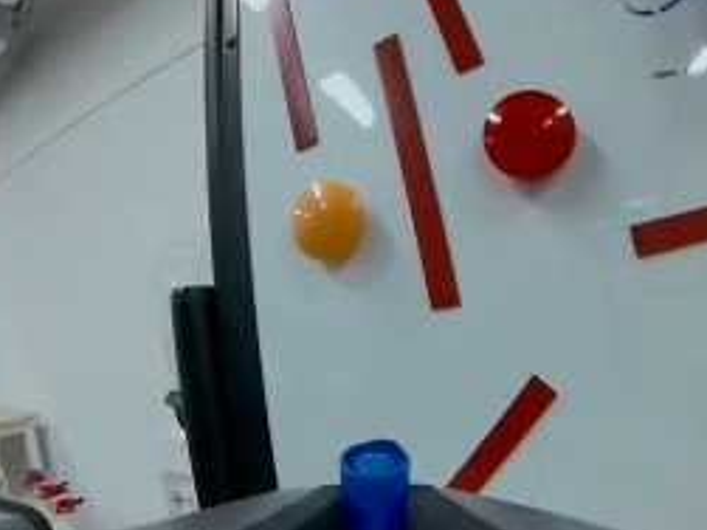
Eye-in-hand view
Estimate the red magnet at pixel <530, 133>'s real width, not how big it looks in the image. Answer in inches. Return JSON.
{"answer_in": 1.1}
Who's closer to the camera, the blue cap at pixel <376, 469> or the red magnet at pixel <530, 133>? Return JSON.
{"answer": "blue cap"}
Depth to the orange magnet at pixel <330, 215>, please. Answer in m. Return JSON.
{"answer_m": 0.150}
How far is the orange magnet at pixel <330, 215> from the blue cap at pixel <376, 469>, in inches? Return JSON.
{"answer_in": 3.4}
